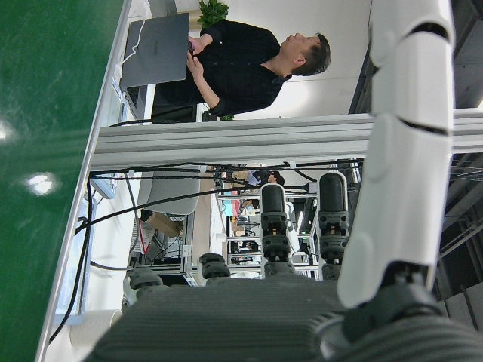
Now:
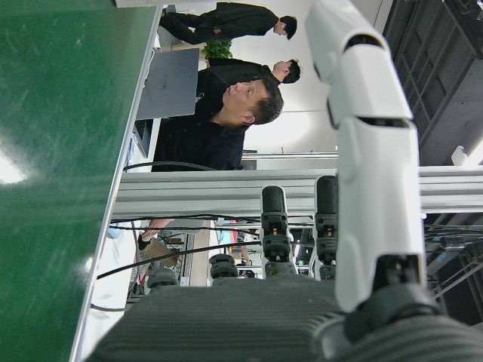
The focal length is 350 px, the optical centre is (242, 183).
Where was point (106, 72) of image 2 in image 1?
[80, 19]
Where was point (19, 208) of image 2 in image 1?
out of view
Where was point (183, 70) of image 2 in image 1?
[174, 36]
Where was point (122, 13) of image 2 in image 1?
out of view
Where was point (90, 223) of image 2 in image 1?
[71, 156]
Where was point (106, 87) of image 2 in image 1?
[82, 33]
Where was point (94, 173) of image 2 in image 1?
[73, 111]
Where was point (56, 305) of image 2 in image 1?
[41, 220]
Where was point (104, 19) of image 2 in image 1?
out of view
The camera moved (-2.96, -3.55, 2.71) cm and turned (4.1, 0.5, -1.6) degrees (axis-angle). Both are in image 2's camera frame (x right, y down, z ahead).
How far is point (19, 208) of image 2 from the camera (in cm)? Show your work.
In image 1: out of view, so can't triangulate
Depth ≈ 18.0 cm
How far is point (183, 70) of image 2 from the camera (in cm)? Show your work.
In image 1: (174, 36)
Lens distortion: small
Corrected for the turn = (174, 36) rotated by (-4.1, -0.5, 1.6) degrees = (176, 63)
Parallax in x = 176 - 183 = -7 px, too small to triangulate
Depth ≈ 115.6 cm
